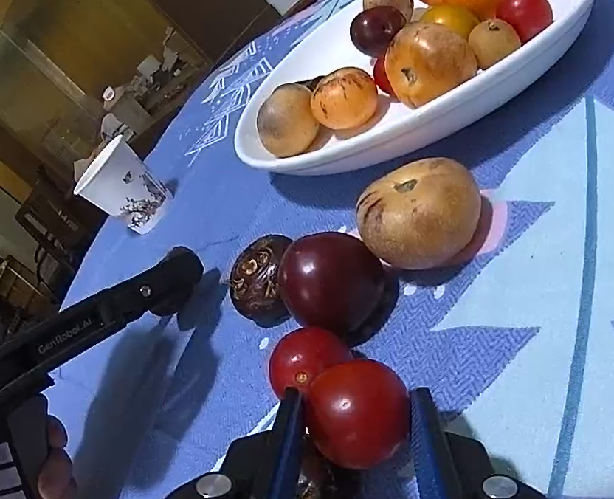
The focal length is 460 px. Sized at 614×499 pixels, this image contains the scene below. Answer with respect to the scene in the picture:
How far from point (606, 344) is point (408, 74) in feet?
0.472

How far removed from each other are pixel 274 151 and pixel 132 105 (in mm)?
1283

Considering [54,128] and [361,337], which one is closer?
[361,337]

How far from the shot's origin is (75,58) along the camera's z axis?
4.678ft

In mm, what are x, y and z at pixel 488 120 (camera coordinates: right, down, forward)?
(85, -63, 199)

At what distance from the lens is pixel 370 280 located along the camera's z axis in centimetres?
16.3

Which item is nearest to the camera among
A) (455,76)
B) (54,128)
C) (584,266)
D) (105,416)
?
(584,266)

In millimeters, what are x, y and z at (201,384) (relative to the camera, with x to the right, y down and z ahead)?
(-56, 69, 225)

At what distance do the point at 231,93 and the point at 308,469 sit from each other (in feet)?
1.667

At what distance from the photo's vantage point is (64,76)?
1501mm

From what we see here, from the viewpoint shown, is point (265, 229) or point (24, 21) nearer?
point (265, 229)

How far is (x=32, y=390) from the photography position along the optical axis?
0.153 metres

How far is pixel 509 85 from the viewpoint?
16.4 cm

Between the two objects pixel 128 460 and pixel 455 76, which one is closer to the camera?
pixel 455 76

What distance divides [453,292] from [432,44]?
0.110 m

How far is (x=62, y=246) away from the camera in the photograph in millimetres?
1943

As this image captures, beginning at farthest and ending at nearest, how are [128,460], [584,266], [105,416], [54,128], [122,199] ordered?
[54,128] → [122,199] → [105,416] → [128,460] → [584,266]

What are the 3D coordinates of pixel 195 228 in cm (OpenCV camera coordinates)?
(-8.8, -1.7, 35.1)

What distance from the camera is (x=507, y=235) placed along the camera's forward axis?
15.4 centimetres

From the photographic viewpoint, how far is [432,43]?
18.2 centimetres

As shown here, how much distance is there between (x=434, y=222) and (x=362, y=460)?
0.080 metres

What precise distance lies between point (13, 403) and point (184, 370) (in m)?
0.107

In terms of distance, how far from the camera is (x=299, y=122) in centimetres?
25.3
